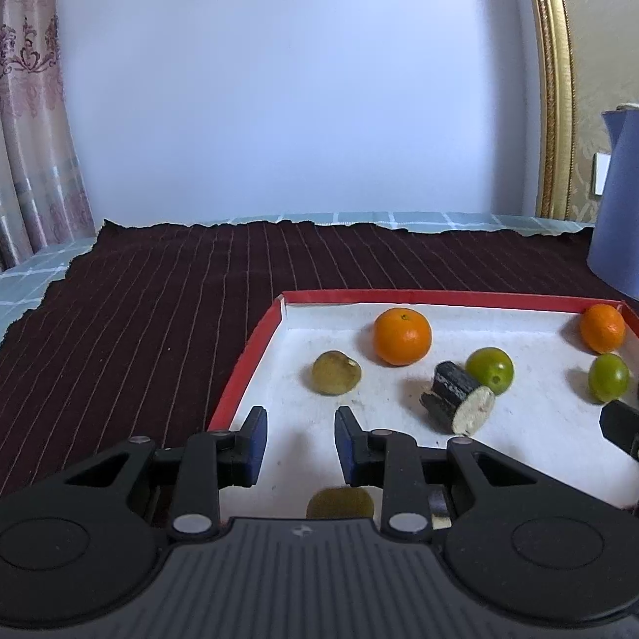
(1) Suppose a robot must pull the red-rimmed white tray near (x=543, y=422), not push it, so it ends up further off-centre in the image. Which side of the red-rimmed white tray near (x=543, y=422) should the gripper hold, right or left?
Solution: right
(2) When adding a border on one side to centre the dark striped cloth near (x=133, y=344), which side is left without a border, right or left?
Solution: right
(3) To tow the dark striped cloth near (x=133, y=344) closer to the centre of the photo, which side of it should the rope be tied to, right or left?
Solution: right
